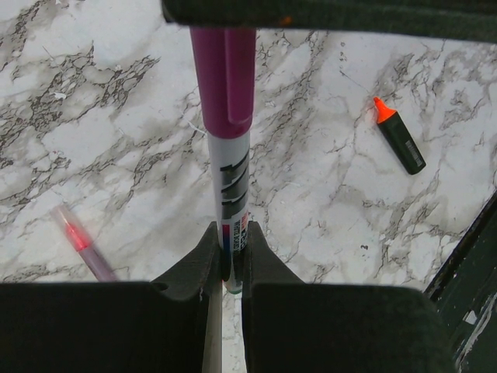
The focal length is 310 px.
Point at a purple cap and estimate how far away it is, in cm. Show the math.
Position in the image: (223, 50)
Edge pixels: (198, 82), (254, 83)
Size in the image = sqrt((254 - 198)**2 + (83 - 82)**2) = 56 px
Real size ~ 1.0 cm
Depth = focal length * real size / size in the image = 310 * 1.0 / 56 = 5.5 cm
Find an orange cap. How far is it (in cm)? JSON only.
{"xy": [385, 112], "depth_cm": 33.8}
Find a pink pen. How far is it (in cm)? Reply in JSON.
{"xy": [70, 224], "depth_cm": 24.6}
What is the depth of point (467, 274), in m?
0.366
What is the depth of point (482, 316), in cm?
36.5
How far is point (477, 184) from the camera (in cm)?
38.6
